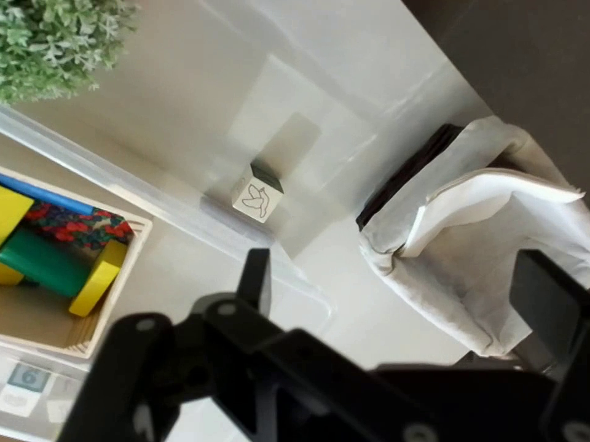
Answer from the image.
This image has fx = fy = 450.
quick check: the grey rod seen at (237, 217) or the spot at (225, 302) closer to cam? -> the spot at (225, 302)
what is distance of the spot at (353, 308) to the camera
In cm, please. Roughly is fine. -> 47 centimeters
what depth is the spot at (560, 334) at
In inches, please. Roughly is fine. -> 5 inches
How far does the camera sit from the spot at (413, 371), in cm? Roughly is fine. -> 10 centimeters
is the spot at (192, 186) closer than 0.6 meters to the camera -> yes
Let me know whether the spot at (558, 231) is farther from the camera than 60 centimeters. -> no
